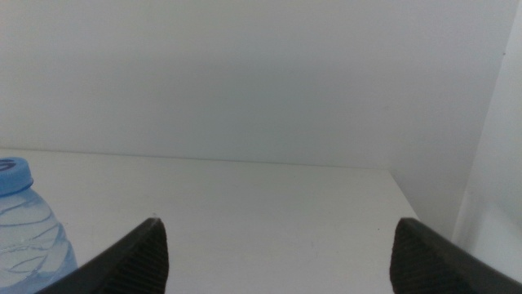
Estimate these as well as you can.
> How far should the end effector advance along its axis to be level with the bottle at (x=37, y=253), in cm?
It's 9 cm.
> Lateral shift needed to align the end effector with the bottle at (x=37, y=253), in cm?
That's 15 cm to the left.
